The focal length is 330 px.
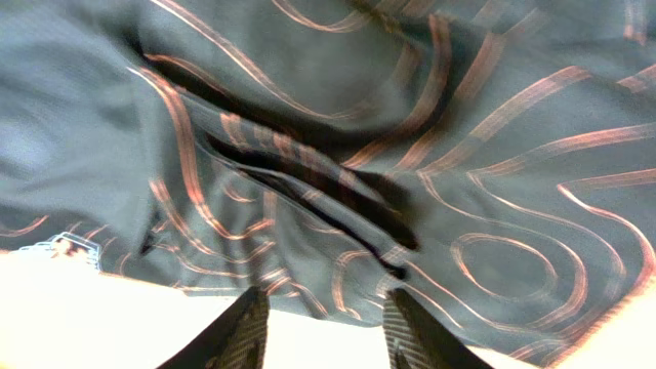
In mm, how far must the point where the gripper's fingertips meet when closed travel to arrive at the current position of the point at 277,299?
107

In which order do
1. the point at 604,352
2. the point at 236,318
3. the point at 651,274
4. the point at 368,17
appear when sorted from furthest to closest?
1. the point at 604,352
2. the point at 651,274
3. the point at 368,17
4. the point at 236,318

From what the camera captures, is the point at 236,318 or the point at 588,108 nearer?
the point at 236,318

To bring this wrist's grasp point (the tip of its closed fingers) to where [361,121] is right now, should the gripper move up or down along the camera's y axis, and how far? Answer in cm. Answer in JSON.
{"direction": "up", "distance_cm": 5.9}

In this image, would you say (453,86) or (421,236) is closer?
(453,86)

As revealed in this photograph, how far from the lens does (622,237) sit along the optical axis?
142 mm

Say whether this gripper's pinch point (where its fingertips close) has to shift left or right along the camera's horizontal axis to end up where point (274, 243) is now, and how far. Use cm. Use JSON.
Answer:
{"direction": "left", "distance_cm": 2.6}

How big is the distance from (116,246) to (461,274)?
0.191 metres

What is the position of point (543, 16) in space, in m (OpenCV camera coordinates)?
(0.071, -0.054, 0.106)

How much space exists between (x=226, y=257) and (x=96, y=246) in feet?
0.272

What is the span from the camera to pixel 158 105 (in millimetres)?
134

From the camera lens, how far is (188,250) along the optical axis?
0.600ft

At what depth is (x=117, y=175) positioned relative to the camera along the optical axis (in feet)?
0.544

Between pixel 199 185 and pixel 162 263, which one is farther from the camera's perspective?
pixel 162 263

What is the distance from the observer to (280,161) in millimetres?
144

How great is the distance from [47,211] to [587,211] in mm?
274

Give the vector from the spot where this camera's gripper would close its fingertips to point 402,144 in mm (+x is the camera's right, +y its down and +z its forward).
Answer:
(31, -51, 40)

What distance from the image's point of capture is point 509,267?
6.27 inches

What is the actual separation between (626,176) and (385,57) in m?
0.105

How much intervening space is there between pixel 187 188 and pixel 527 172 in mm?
148

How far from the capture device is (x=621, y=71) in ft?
0.364

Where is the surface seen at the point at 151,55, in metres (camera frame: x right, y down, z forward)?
(-0.067, -0.049, 0.128)

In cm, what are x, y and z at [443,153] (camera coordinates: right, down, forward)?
(4.8, -1.2, 13.5)

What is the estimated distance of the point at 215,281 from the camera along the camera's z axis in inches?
7.58

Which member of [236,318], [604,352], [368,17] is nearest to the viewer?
[236,318]

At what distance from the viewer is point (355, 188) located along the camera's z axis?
0.145 m

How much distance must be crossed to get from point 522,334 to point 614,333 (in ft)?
0.140
